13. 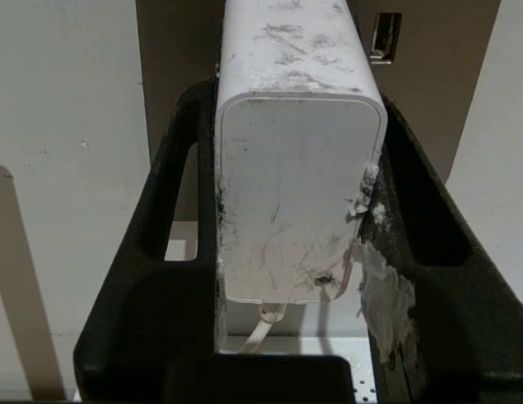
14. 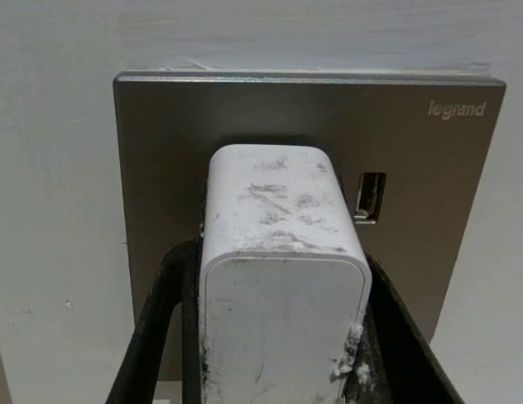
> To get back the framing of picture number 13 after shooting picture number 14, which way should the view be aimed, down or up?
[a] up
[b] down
b
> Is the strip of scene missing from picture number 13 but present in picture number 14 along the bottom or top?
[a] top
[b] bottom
a
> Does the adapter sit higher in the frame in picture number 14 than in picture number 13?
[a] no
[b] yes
a
